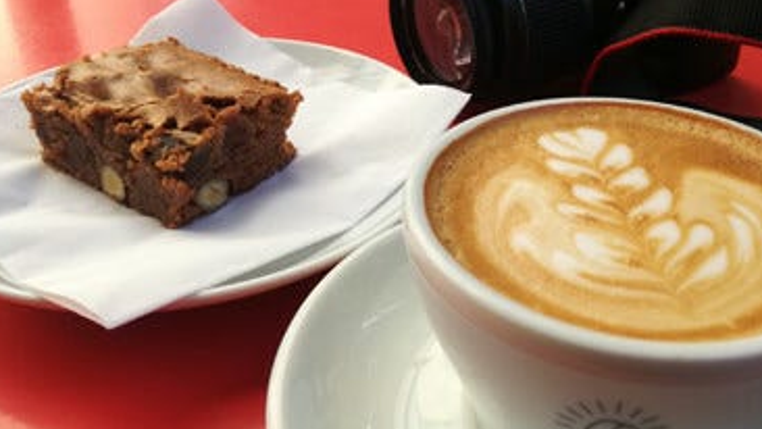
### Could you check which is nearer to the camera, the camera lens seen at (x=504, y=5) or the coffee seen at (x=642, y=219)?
The coffee

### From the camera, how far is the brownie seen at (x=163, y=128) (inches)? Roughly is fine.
16 in

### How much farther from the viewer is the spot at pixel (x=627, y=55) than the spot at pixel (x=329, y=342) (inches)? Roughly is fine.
6 in

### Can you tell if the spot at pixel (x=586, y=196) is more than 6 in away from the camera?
Yep

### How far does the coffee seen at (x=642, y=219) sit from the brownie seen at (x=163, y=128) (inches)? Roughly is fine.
6 in

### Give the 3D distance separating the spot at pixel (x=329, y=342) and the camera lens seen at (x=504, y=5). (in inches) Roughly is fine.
6 in

